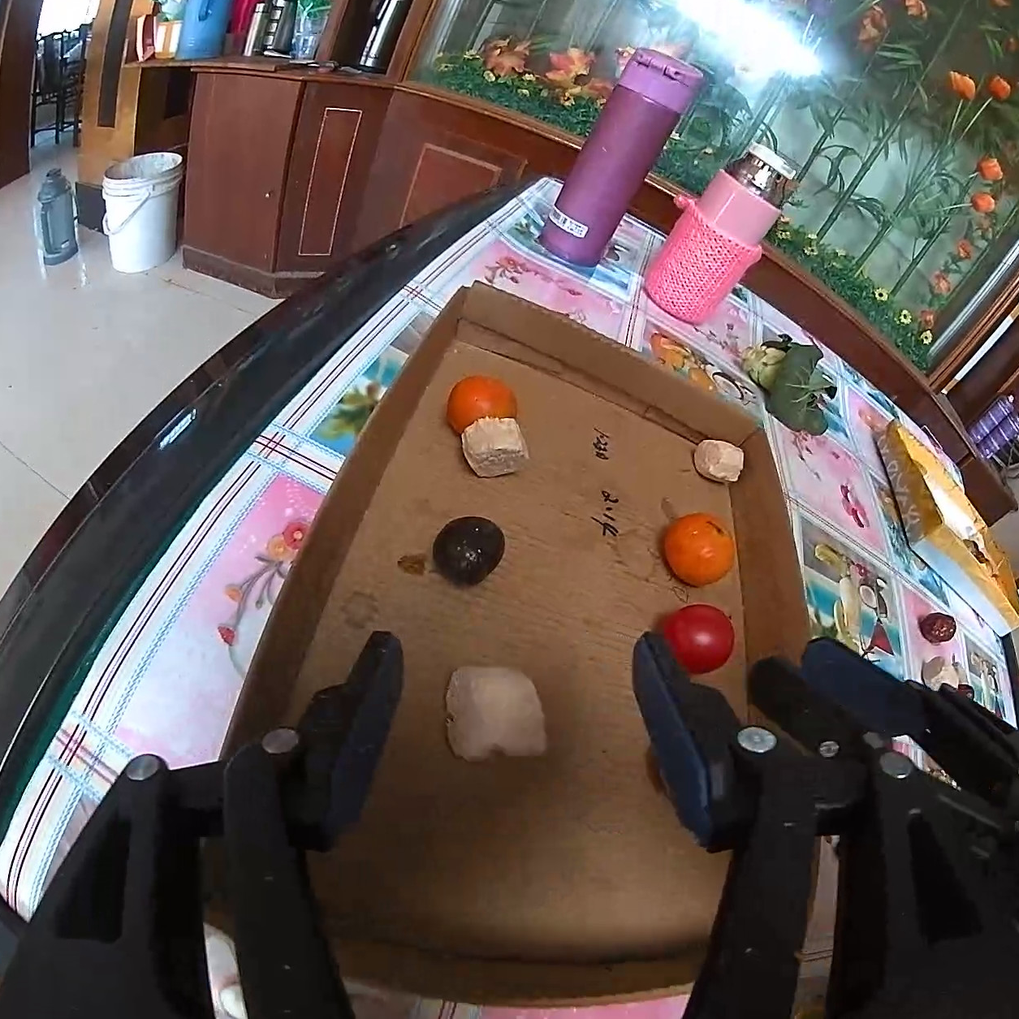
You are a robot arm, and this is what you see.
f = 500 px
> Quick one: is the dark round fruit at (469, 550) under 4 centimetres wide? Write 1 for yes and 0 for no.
1
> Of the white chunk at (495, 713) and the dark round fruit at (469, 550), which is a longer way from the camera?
the dark round fruit
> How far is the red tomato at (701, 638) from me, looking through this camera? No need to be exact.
19 centimetres
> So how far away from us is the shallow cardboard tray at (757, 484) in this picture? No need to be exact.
28 centimetres
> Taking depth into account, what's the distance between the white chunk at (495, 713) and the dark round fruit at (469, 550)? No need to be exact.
6 centimetres
